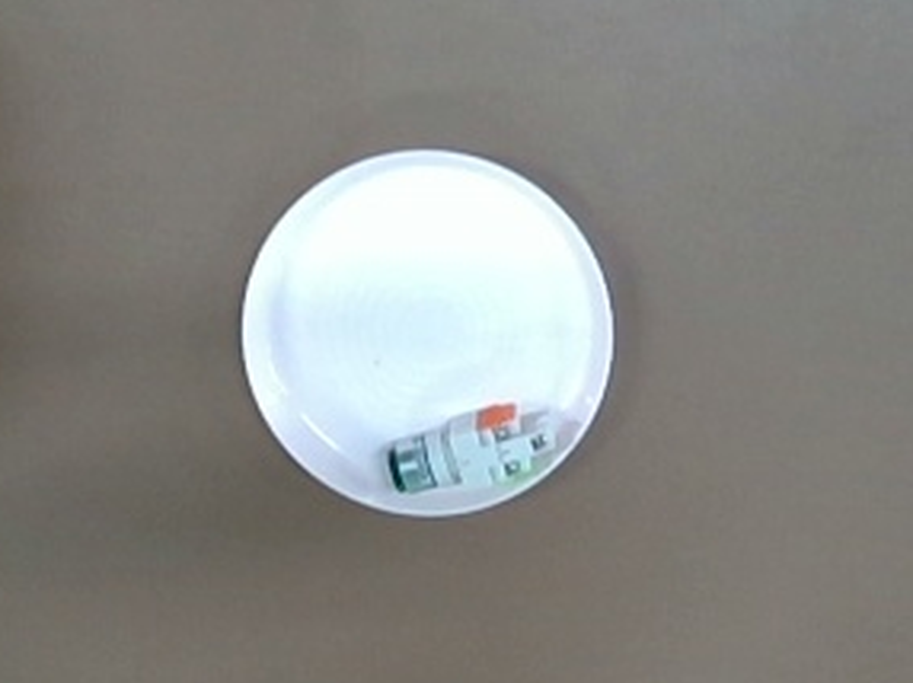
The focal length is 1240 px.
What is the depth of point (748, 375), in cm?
62.5
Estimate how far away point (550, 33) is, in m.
0.60
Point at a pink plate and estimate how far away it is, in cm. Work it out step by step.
Location: (400, 301)
Edges: (244, 333), (614, 333)
Size in pixels = 614 - 244 = 370 px
Real size ≈ 18.4 cm
Distance = focal length * real size / size in pixels = 1240 * 18.4 / 370 = 61.7 cm
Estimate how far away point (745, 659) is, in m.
0.65
